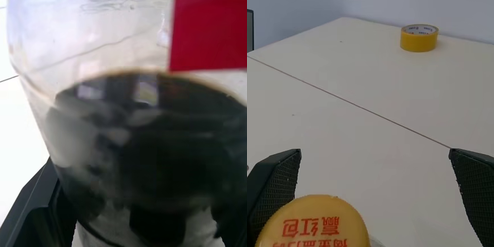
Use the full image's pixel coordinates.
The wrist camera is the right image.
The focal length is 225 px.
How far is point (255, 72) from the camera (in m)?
0.486
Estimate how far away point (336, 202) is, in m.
0.064
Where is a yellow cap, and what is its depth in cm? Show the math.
Pixel: (312, 237)
Edges: (260, 232), (367, 232)
Size in pixels = 367 − 260 = 107 px
Physical size ≈ 2.9 cm
Distance = focal length × physical size ÷ size in pixels = 225 × 2.9 ÷ 107 = 6.1 cm
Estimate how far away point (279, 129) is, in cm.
33.5
